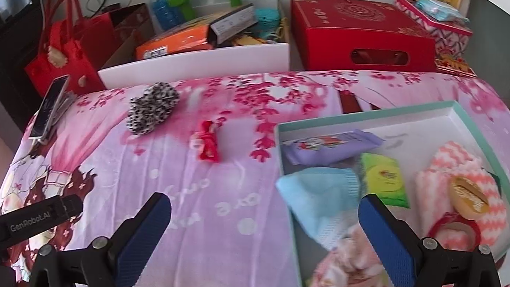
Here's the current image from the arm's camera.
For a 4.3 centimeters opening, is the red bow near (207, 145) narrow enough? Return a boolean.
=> True
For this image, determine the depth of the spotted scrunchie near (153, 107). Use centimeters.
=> About 30.6 centimeters
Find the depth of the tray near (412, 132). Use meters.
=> About 0.267 meters
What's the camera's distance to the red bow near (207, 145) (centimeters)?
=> About 26.1 centimeters
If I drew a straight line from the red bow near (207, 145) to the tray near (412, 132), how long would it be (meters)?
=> About 0.274 meters
